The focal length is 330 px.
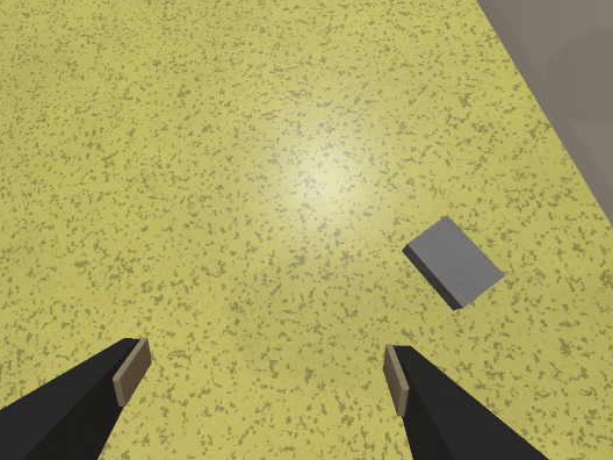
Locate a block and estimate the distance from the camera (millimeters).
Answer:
[452,264], 121 millimeters

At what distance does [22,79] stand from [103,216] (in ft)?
0.349

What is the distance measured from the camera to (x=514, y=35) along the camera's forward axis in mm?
296

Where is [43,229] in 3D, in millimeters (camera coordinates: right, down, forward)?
(-121, 0, 145)

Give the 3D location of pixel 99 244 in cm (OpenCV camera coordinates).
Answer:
(-9.2, 0.7, 14.2)

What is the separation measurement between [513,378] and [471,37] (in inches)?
6.01

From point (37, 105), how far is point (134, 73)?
0.178 ft

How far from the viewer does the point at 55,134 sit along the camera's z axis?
16.2cm

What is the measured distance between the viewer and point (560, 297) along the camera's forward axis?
0.411 feet

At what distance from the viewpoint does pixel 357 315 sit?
0.415 feet

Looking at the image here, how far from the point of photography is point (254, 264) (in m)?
0.135

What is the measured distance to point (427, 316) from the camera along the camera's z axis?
0.125 metres

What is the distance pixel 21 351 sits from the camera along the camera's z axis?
0.128 m

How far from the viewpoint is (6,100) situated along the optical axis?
0.564 feet

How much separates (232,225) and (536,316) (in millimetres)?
120
